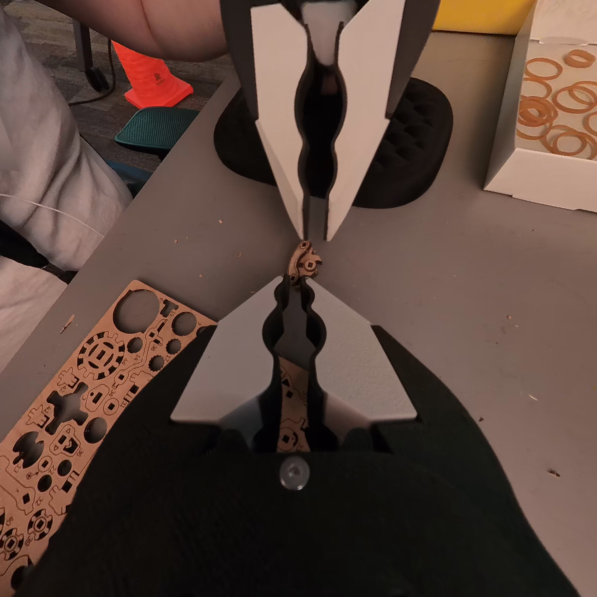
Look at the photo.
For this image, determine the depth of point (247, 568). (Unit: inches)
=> I'd estimate 1.5 in.
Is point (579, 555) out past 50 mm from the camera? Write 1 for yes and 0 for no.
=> 1
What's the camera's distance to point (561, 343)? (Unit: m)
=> Roughly 0.140 m from the viewpoint.
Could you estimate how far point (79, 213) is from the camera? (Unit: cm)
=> Depth: 26.5 cm.
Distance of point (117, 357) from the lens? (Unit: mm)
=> It's roughly 160 mm from the lens.
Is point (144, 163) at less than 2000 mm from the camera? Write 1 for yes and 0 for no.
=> 1
